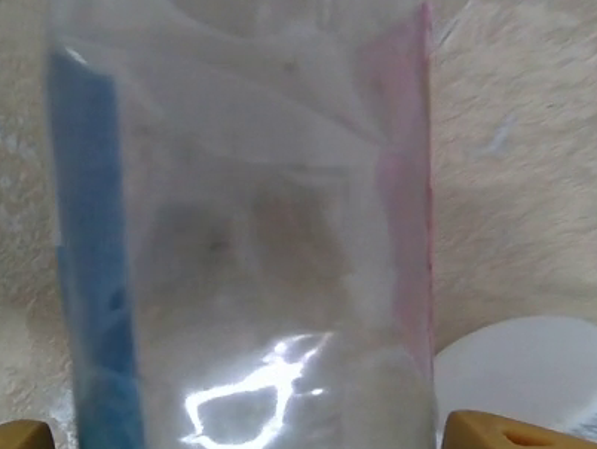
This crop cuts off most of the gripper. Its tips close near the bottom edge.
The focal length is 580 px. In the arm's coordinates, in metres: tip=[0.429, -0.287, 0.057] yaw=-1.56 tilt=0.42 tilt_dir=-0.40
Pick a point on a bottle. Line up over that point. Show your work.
Bottle: at (236, 63)
Where the gripper would land: (216, 374)
Gap right in the picture ≈ 0.003 m
Gap up in the picture ≈ 0.065 m
Picture right, in the arm's axes = (cos(yaw), sin(yaw)) = (cos(-1.56), sin(-1.56)) = (0.011, -1.000)
Picture up, in the arm's axes = (-sin(yaw), cos(yaw)) = (1.000, 0.011)
Move = gap right × picture right + gap up × picture up = 0.003 × (0.011, -1.000) + 0.065 × (1.000, 0.011) = (0.065, -0.002) m
Target = tip + move = (0.429, -0.287) + (0.065, -0.002) = (0.494, -0.289) m
Length of the move = √(0.065² + (-0.002)²) = 0.065 m
Already lined up (within 0.02 m)? 0.065 ≥ 0.02, so no
